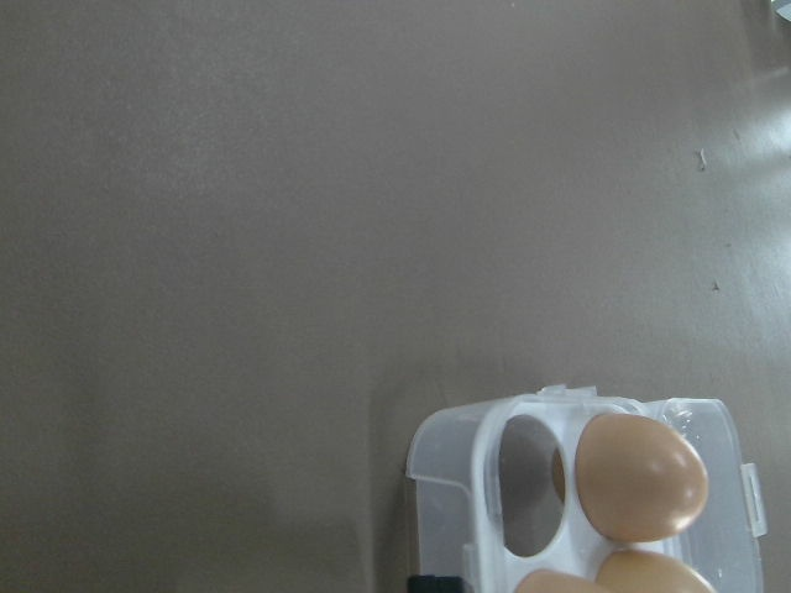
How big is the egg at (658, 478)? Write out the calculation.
Physical size ≈ 4.0 cm
Edges: (576, 478), (707, 478)
Size in the image = 707 - 576 = 131 px
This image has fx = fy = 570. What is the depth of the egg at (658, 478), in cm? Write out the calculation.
Depth = focal length * physical size / size in the image = 570 * 4.0 / 131 = 17.4 cm
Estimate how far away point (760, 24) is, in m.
0.664
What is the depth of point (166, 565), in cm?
13.5
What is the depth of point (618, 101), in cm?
35.6
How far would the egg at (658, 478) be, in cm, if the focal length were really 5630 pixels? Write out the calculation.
Depth = focal length * physical size / size in the image = 5630 * 4.0 / 131 = 171.9 cm
